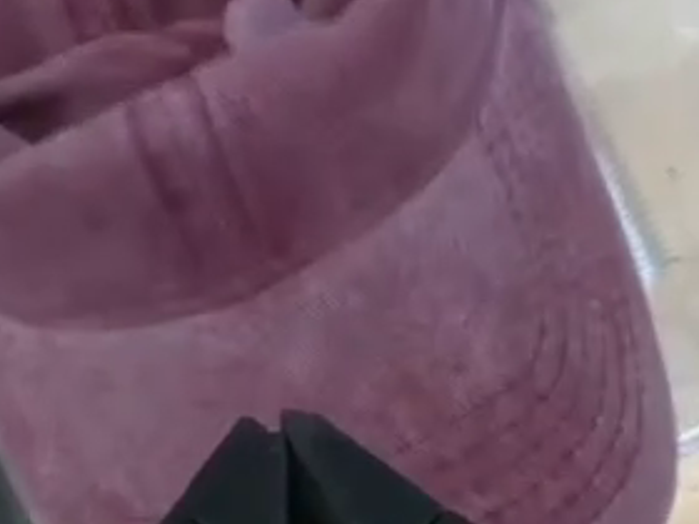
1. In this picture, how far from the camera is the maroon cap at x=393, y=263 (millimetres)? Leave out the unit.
159
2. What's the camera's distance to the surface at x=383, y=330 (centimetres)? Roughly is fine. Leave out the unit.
16
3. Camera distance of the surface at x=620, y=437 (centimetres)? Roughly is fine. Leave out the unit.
16
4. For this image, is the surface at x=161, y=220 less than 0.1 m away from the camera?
no
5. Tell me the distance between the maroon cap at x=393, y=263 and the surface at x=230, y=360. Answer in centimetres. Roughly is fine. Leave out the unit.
4
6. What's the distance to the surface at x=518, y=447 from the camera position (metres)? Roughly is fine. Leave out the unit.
0.16
